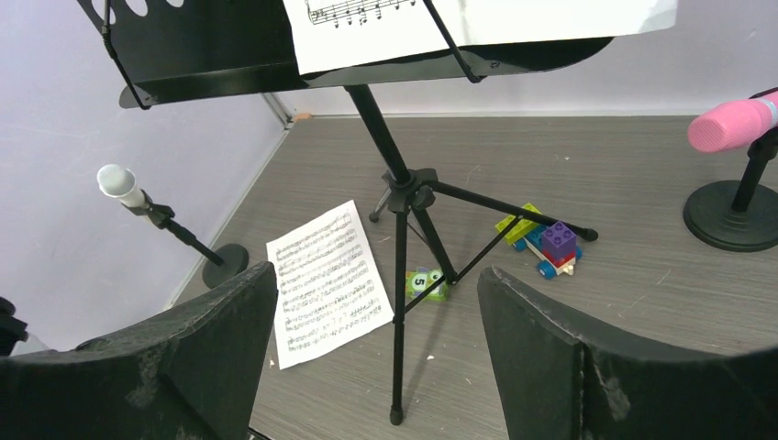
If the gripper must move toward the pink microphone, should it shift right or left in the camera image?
right

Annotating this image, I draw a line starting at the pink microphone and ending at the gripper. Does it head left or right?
left

